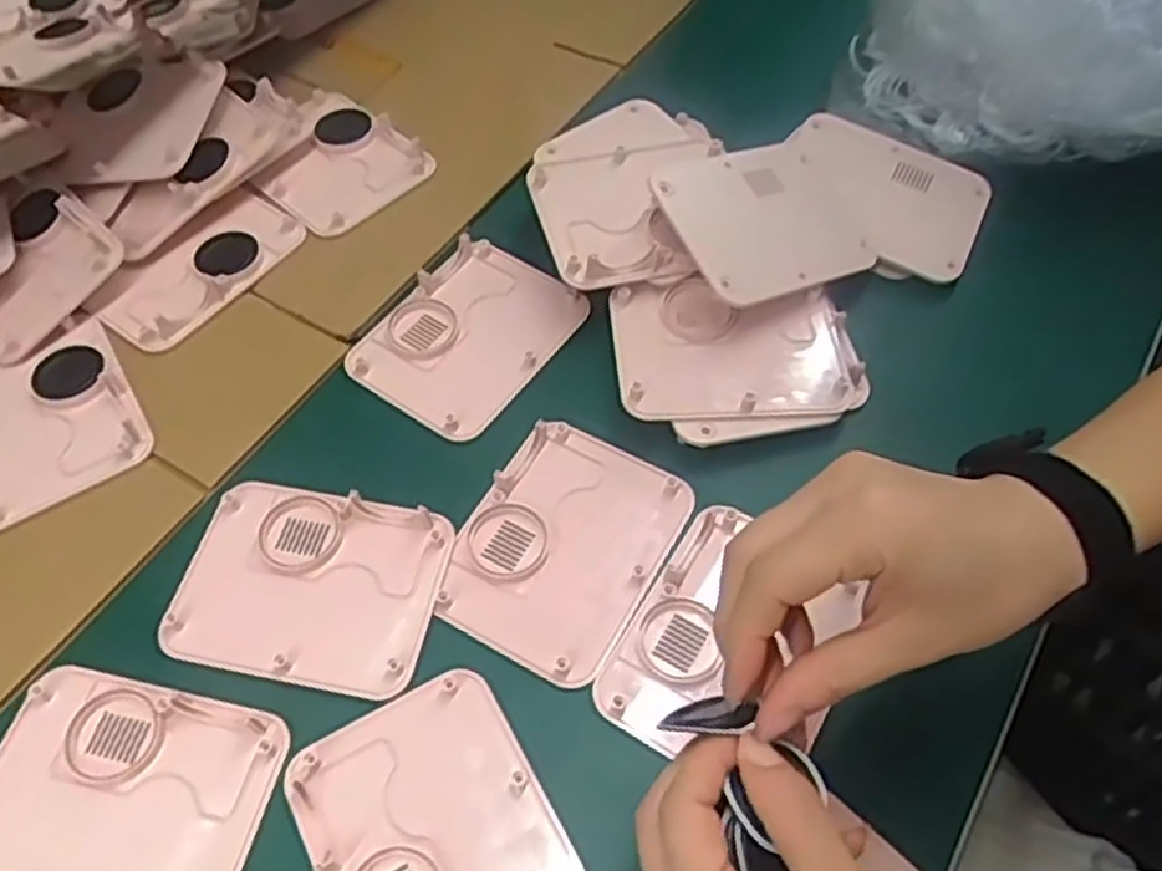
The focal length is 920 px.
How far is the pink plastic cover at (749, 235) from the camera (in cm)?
53.3
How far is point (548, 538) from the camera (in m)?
0.459
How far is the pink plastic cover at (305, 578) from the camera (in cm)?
45.0
